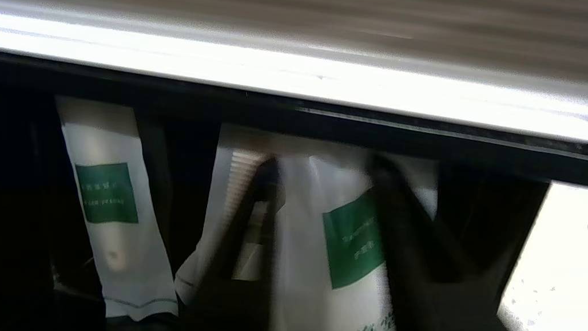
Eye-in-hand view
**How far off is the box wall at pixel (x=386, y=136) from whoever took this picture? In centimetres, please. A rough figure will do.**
about 9cm

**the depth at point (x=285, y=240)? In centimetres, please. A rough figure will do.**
about 14cm

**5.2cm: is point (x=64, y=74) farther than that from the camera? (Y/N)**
Y

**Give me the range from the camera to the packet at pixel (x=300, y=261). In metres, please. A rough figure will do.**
about 0.14m

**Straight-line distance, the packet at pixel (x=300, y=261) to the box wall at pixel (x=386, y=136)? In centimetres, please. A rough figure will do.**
about 7cm

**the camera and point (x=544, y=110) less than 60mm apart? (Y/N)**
N

